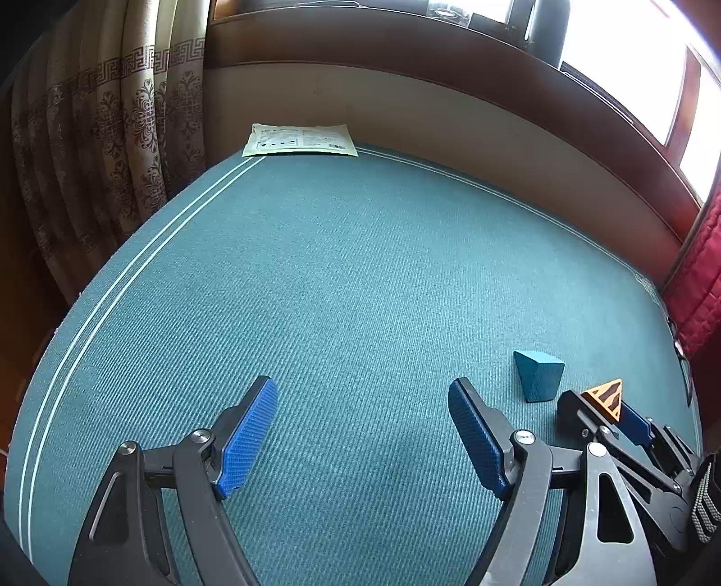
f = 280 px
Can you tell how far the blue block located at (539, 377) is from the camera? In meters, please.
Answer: Approximately 0.144 meters.
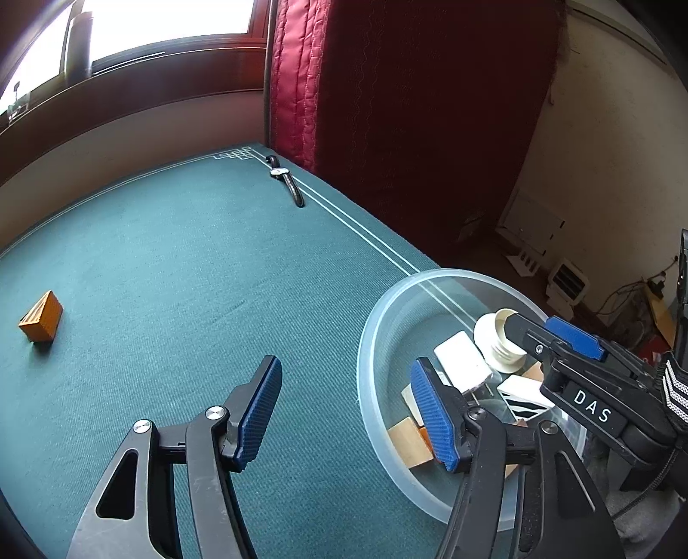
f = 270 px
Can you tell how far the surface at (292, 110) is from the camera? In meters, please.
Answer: Approximately 0.381 meters.
